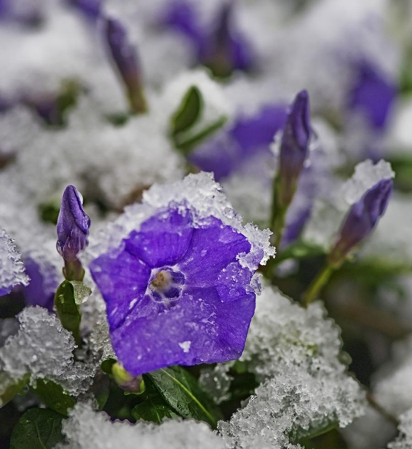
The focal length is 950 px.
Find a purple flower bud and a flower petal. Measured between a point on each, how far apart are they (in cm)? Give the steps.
Purple flower bud: pixel (294, 147), depth ≈ 19.7 cm
Flower petal: pixel (120, 283), depth ≈ 15.6 cm
Offset in the image plane ≈ 4.2 cm
Depth offset = 19.7 - 15.6 = 4.1 cm
Distance = √(offset in the image plane² + depth offset²) = √(4.2² + 4.1²) = 5.9 cm
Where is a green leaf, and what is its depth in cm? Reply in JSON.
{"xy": [185, 394], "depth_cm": 17.2}
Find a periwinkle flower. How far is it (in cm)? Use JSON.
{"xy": [176, 292], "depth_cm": 17.0}
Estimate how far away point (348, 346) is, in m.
0.24
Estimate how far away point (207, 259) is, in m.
0.17
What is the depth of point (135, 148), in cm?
22.3
